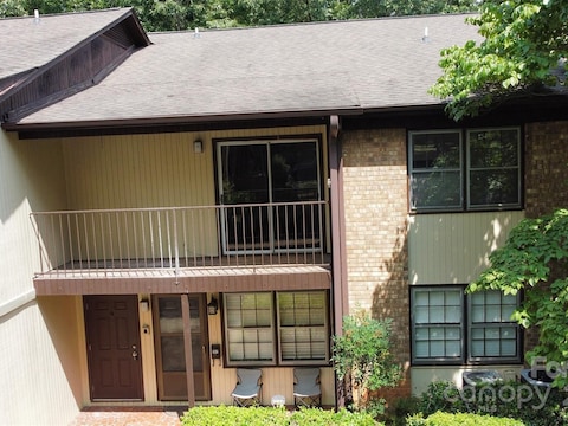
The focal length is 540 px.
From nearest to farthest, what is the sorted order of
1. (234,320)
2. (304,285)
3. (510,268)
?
(510,268) < (304,285) < (234,320)

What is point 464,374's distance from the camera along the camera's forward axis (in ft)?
29.5

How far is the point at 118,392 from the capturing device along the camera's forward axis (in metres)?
10.1

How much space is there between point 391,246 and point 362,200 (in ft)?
2.91

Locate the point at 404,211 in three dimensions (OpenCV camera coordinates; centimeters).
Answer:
(194, -3, 878)

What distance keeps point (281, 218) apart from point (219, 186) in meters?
1.27

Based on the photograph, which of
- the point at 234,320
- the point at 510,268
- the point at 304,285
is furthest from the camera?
the point at 234,320

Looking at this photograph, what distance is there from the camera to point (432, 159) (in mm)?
8770

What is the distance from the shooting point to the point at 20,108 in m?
8.29

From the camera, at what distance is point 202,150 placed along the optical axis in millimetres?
9624

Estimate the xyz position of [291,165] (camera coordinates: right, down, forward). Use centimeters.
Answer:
(14, -86, 969)

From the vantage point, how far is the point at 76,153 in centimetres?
979

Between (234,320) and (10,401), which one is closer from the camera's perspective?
(10,401)

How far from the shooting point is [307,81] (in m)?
9.25

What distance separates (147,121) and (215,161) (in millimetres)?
1908

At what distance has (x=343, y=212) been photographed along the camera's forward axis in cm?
842

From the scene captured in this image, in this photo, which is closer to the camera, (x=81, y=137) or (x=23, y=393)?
(x=23, y=393)

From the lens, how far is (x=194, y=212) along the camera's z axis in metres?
9.86

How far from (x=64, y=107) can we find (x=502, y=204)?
23.7ft

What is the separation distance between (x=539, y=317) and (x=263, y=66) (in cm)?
663

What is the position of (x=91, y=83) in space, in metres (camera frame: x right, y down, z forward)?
(-3.66, -2.46, 10.21)

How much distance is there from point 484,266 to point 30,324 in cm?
726

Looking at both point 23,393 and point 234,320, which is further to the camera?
point 234,320
